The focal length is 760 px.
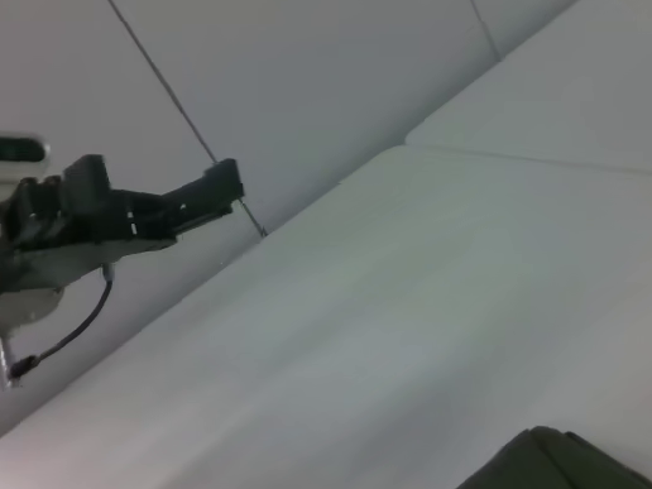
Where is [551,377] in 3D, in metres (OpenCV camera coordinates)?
(0.137, 0.080, 0.461)

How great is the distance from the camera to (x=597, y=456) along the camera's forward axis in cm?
37.5

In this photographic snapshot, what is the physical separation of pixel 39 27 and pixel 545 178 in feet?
1.759

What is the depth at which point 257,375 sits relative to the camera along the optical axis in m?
0.650

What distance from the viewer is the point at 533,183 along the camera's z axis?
0.676 meters

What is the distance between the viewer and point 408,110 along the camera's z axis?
100.0 centimetres

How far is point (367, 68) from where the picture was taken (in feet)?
3.170

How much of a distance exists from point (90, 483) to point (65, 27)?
469 mm

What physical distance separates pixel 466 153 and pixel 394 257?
0.179 m

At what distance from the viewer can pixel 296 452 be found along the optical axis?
53.1cm

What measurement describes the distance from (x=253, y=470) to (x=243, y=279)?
330 mm

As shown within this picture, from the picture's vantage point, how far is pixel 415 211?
758mm

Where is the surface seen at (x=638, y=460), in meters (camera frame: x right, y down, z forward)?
(0.156, 0.108, 0.379)

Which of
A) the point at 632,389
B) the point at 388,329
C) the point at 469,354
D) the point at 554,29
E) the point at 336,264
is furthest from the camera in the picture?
the point at 554,29

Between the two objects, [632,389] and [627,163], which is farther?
[627,163]

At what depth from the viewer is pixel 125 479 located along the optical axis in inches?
24.45

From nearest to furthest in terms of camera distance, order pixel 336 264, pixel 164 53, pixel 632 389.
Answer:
1. pixel 632 389
2. pixel 336 264
3. pixel 164 53

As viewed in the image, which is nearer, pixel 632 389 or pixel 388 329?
pixel 632 389

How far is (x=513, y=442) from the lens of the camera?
15.94 inches

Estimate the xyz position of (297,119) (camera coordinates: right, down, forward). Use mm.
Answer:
(-35, -154, 943)

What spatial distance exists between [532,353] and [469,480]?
0.119 m

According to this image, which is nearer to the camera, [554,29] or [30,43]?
[30,43]

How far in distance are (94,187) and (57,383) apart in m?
0.555
